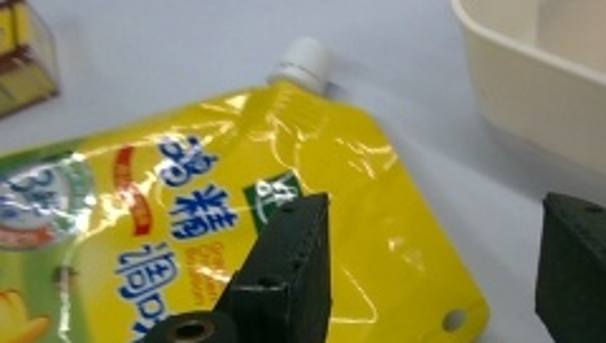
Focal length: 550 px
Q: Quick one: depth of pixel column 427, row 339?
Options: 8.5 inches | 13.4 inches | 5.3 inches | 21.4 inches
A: 5.3 inches
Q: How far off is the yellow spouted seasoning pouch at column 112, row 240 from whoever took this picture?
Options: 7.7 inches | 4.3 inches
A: 7.7 inches
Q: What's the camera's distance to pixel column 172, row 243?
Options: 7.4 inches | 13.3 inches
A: 7.4 inches
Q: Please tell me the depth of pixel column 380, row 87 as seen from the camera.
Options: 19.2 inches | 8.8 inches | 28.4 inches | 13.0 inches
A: 8.8 inches
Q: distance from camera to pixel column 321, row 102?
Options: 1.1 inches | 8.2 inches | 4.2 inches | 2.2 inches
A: 8.2 inches
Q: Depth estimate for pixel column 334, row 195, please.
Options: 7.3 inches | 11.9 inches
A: 7.3 inches
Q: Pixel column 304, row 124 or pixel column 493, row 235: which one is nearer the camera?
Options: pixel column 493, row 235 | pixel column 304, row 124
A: pixel column 493, row 235
